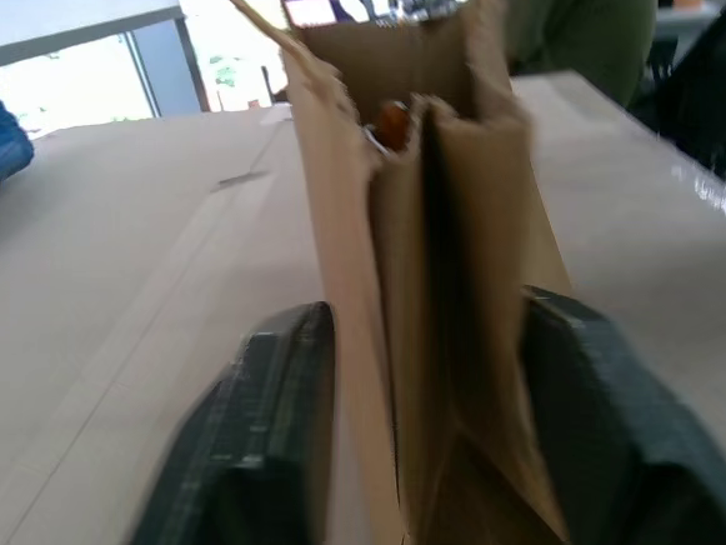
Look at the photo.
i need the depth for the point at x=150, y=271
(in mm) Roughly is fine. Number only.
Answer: 351
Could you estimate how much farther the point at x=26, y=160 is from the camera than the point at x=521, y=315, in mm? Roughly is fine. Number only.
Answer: 484
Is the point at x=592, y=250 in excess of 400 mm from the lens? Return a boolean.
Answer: false
